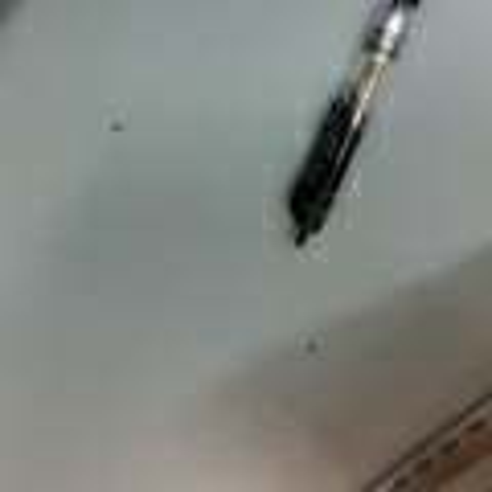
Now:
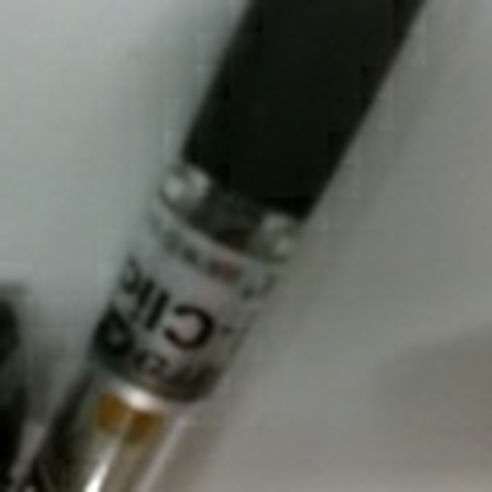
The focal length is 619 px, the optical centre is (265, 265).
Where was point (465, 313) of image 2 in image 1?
[460, 35]
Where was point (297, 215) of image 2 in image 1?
[414, 4]
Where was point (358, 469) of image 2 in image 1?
[433, 92]
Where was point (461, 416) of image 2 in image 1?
[462, 69]
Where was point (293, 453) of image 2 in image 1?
[413, 90]
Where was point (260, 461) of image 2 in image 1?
[403, 94]
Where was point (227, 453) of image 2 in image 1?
[394, 92]
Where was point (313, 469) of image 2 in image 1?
[419, 94]
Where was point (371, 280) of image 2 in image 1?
[432, 29]
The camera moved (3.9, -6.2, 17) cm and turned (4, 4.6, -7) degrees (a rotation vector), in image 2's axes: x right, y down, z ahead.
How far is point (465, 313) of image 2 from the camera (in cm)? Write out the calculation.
Match in image 1: (460, 35)
Lens distortion: small
Without the rotation = (460, 35) rotated by (-4, -4.6, 7) degrees = (426, 109)
Parallax in y = 109 - 313 = -204 px
Pixels from centre = 109 - 265 = -156 px
Depth = (focal length * move down - pixels from centre * move ahead) / parallax = (619 * (-6.2) - (-156) * 17) / (-204) = (-3837.8 - (-2652)) / (-204) = -1185.8 / (-204) = 5.8 cm
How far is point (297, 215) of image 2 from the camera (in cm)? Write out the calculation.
Match in image 1: (414, 4)
Lens distortion: small
Without the rotation = (414, 4) rotated by (-4, -4.6, 7) degrees = (386, 74)
Parallax in y = 74 - 215 = -141 px
Pixels from centre = 74 - 265 = -191 px
Depth = (focal length * move down - pixels from centre * move ahead) / parallax = (619 * (-6.2) - (-191) * 17) / (-141) = (-3837.8 - (-3247)) / (-141) = -590.8 / (-141) = 4.2 cm
